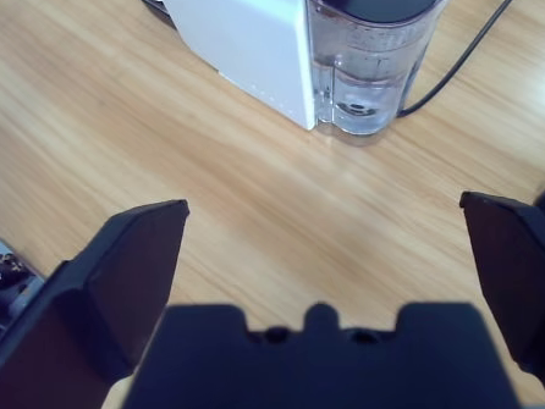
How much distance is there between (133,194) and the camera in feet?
1.280

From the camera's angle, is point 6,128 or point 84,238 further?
point 6,128

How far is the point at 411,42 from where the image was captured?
22.6cm

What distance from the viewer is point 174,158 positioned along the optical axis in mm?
397

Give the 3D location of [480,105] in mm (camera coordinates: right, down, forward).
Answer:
(219, -106, 362)

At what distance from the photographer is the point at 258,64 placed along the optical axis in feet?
1.085

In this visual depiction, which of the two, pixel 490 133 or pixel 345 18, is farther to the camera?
pixel 490 133

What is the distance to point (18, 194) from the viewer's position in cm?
40.9

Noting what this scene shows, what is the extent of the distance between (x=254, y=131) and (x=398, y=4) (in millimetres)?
207

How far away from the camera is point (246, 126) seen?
1.297 ft

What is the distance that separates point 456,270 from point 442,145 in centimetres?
12.9

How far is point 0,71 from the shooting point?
46.2 cm

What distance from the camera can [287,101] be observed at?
1.168 ft

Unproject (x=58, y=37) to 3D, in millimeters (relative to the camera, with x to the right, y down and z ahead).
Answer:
(-246, -193, 466)

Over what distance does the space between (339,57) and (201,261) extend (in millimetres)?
220

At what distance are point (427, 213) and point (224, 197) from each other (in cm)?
20.2

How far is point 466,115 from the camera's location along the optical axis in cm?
36.1

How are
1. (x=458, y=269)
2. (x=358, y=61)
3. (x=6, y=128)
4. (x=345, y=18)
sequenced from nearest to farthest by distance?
1. (x=345, y=18)
2. (x=358, y=61)
3. (x=458, y=269)
4. (x=6, y=128)

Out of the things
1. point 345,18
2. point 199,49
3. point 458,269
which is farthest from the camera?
point 199,49

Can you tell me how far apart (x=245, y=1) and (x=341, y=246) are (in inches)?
8.41

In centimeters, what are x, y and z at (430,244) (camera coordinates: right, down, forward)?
(15.0, 3.8, 32.8)

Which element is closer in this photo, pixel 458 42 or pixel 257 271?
pixel 257 271

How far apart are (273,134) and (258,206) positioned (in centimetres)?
8.0
